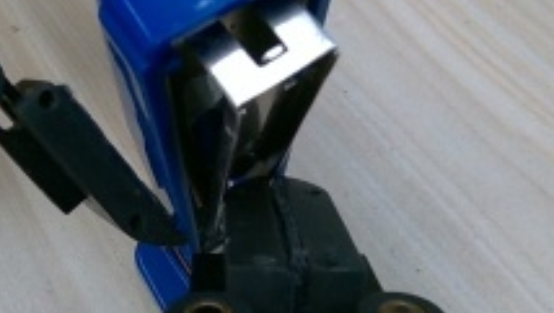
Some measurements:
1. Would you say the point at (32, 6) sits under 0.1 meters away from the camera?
No
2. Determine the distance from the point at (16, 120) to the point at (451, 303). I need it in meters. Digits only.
0.137
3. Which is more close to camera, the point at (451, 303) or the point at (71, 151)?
point at (71, 151)
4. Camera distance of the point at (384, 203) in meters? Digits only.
0.189
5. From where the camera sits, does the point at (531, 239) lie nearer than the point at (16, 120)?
No
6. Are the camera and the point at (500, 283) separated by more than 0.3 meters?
No
